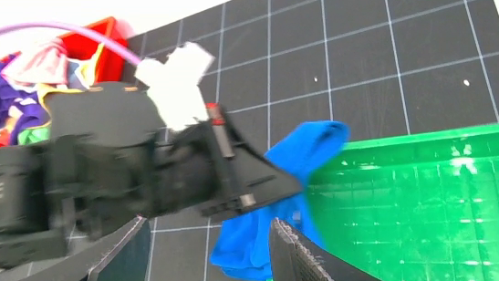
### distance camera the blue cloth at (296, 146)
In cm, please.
36.0cm.

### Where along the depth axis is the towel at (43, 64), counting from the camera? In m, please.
0.778m.

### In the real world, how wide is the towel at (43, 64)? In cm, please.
11.7cm.

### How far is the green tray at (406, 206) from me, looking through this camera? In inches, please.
18.4in.

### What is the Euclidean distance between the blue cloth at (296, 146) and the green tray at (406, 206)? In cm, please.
21.2cm.

